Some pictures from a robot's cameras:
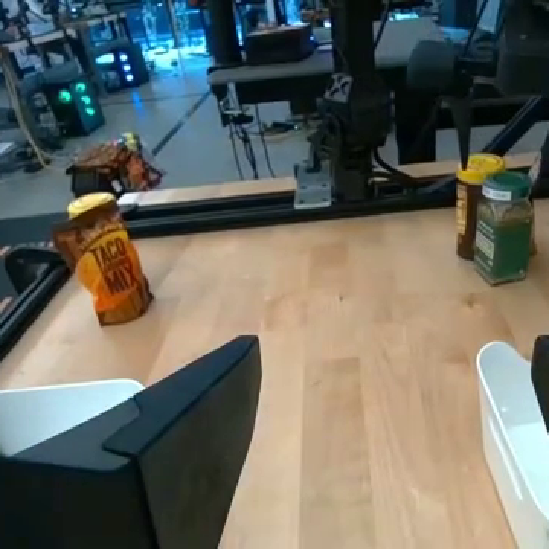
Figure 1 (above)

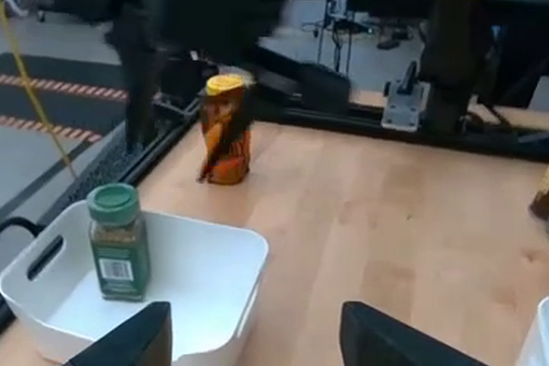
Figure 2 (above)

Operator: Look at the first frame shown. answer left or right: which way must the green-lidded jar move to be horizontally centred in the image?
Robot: Left.
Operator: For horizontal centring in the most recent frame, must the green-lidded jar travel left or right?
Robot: Right.
